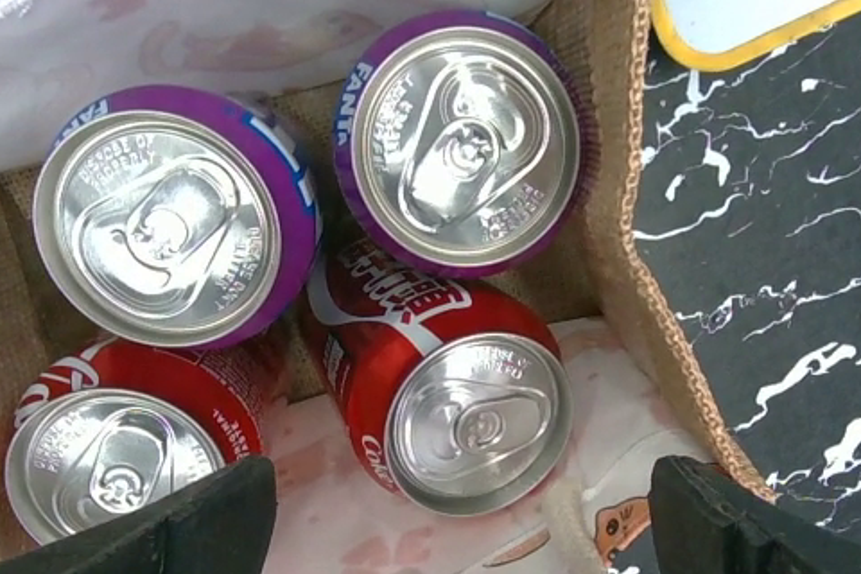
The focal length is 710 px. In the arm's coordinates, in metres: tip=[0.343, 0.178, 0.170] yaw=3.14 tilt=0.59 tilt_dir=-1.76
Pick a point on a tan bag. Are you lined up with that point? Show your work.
Tan bag: at (0, 318)
Going straight down, the gripper lands at: (449, 410)
Error right in the picture ≈ -0.129 m
Error up in the picture ≈ 0.016 m
Picture right, in the arm's axes = (cos(yaw), sin(yaw)) = (cos(3.14), sin(3.14)) = (-1.000, 0.002)
Picture up, in the arm's axes = (-sin(yaw), cos(yaw)) = (-0.002, -1.000)
Move = error right · picture right + error up · picture up = -0.129 · (-1.000, 0.002) + 0.016 · (-0.002, -1.000) = (0.129, -0.016) m
New position = tip + move = (0.343, 0.178) + (0.129, -0.016) = (0.472, 0.162) m
Distance to move = √(0.129² + (-0.016)²) = 0.130 m
Lined up (within 0.02 m)? 0.130 ≥ 0.02, so no
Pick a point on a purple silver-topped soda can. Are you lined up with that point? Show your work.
Purple silver-topped soda can: at (461, 147)
Going straight down, the gripper lands at: (449, 410)
Error right in the picture ≈ 0.003 m
Error up in the picture ≈ 0.064 m
Picture right, in the arm's axes = (cos(yaw), sin(yaw)) = (cos(3.14), sin(3.14)) = (-1.000, 0.002)
Picture up, in the arm's axes = (-sin(yaw), cos(yaw)) = (-0.002, -1.000)
Move = error right · picture right + error up · picture up = 0.003 · (-1.000, 0.002) + 0.064 · (-0.002, -1.000) = (-0.003, -0.064) m
New position = tip + move = (0.343, 0.178) + (-0.003, -0.064) = (0.340, 0.114) m
Distance to move = √((-0.003)² + (-0.064)²) = 0.064 m
Lined up (within 0.02 m)? 0.064 ≥ 0.02, so no
